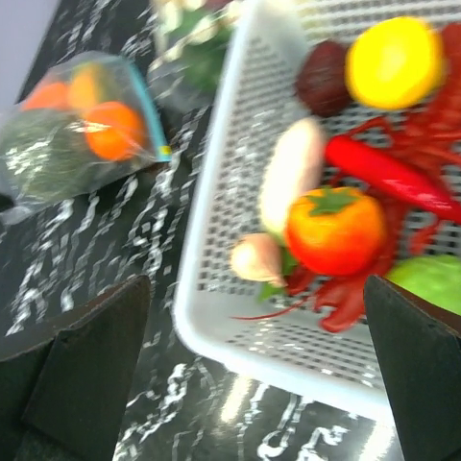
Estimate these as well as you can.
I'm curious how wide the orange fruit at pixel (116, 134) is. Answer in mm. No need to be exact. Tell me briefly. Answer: Somewhere near 71 millimeters.
